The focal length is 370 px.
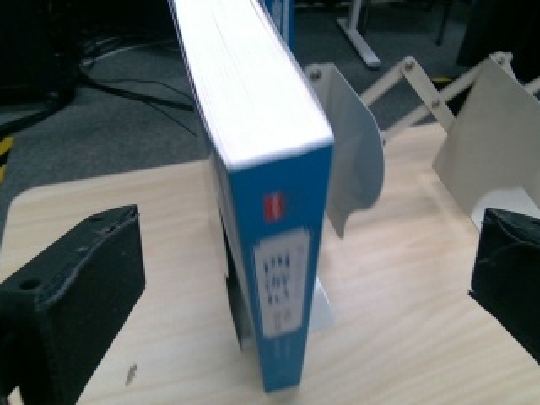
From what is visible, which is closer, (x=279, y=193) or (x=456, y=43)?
(x=279, y=193)

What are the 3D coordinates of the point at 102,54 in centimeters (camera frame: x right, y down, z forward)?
(-79.4, -70.0, 173.4)

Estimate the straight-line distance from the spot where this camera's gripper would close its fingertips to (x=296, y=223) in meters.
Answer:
0.003

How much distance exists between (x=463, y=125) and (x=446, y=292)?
0.160 m

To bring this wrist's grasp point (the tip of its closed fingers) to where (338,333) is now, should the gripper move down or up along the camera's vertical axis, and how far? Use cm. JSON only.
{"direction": "down", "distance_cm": 10.2}

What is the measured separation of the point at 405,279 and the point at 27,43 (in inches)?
58.26

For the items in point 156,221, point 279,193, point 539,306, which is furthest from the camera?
point 156,221

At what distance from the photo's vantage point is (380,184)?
253 mm

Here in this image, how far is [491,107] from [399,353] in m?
0.224

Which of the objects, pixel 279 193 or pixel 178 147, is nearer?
pixel 279 193

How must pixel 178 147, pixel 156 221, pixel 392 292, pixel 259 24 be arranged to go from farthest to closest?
1. pixel 178 147
2. pixel 156 221
3. pixel 392 292
4. pixel 259 24

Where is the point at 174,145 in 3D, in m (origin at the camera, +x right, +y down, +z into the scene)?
(-0.351, -0.208, 1.354)

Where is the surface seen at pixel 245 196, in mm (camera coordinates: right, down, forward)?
(-6, -2, 97)

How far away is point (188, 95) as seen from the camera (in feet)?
5.118

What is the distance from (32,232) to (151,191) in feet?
0.386

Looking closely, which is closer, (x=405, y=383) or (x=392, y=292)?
(x=405, y=383)

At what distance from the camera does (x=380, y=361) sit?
292 millimetres

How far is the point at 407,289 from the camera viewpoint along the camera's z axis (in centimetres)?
33.4

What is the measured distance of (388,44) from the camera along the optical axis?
6.290ft

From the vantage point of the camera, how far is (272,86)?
0.107 meters

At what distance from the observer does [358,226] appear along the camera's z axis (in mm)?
378

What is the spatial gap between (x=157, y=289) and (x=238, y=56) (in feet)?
0.844

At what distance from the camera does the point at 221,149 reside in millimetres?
90

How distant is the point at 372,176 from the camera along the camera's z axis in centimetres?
26.1

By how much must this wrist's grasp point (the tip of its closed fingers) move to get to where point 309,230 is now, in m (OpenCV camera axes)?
(0.002, 0.002, 0.006)

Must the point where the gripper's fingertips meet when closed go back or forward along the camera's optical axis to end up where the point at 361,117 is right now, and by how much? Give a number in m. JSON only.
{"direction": "forward", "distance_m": 0.144}
